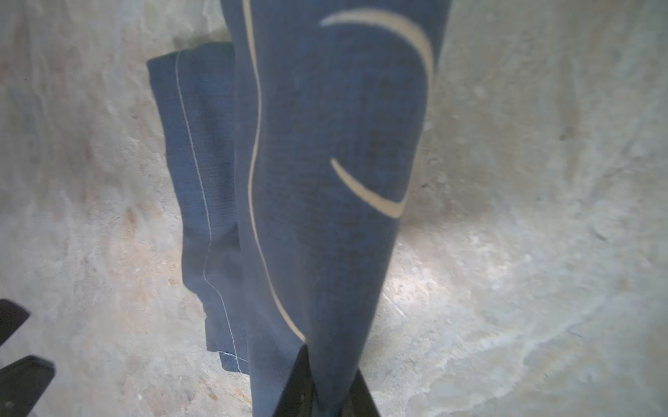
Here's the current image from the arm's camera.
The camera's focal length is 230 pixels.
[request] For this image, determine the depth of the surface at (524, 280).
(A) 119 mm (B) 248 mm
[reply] (A) 119 mm
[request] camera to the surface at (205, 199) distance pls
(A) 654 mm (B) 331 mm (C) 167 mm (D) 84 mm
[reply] (C) 167 mm
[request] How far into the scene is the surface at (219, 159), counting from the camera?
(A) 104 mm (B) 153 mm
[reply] (B) 153 mm
